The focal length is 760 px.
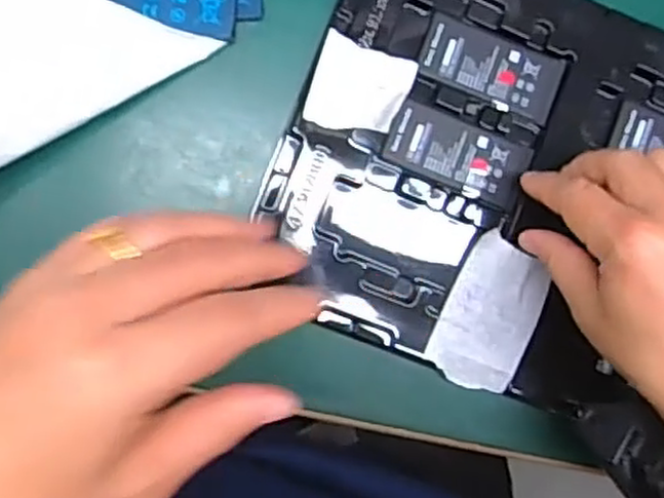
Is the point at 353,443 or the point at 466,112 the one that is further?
the point at 353,443

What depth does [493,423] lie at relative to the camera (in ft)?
1.361

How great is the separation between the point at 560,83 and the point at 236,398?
0.258 metres

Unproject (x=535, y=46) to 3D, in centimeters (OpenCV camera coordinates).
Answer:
(11.1, -11.1, 40.4)

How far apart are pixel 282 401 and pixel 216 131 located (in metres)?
0.180

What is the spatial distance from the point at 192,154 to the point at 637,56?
0.821ft

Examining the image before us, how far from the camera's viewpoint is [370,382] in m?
0.412

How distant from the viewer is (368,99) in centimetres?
39.4

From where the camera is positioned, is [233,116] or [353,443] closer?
[233,116]

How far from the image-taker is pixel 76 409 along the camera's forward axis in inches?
8.43

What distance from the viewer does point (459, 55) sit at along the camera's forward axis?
401mm

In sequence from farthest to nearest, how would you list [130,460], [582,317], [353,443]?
[353,443], [582,317], [130,460]

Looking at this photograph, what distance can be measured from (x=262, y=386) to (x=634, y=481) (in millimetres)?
205

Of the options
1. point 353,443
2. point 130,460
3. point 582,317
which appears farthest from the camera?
point 353,443

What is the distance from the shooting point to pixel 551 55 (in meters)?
0.405

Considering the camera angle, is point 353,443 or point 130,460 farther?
point 353,443

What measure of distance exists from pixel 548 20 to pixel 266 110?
0.161 meters

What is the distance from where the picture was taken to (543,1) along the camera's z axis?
40.2 centimetres

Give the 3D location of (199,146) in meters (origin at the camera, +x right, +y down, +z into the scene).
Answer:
(-0.069, -0.054, 0.397)

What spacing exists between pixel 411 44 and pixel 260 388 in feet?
0.710

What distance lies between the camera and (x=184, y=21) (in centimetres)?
38.2

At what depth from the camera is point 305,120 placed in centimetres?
39.0

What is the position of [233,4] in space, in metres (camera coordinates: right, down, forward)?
(-0.051, -0.126, 0.387)
